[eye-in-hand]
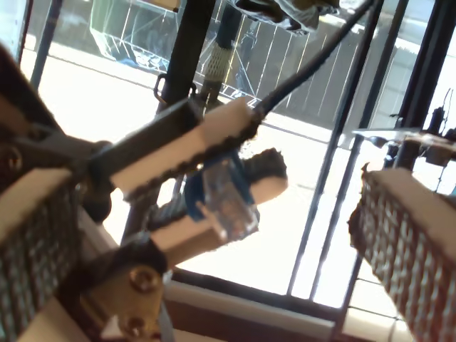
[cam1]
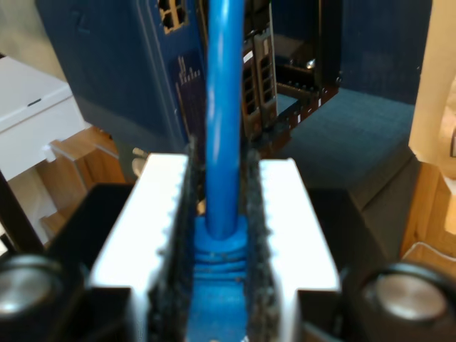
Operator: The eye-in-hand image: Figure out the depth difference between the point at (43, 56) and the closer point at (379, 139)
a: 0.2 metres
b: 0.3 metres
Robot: b: 0.3 metres
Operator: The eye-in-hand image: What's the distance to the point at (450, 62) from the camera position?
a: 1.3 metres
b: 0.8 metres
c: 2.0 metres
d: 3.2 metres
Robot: c: 2.0 metres
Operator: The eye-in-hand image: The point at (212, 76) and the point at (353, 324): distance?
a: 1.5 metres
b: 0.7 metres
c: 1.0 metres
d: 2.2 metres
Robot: a: 1.5 metres
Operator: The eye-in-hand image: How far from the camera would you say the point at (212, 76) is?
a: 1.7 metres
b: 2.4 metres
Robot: b: 2.4 metres
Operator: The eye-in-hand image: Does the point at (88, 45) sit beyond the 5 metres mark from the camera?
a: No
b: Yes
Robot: a: No
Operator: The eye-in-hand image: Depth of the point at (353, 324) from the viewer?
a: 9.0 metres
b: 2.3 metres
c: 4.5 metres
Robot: b: 2.3 metres
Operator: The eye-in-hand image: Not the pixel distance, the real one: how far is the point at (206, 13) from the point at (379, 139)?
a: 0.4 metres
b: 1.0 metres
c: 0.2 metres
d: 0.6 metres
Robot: b: 1.0 metres
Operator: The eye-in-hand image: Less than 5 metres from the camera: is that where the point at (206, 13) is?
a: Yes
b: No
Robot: a: Yes
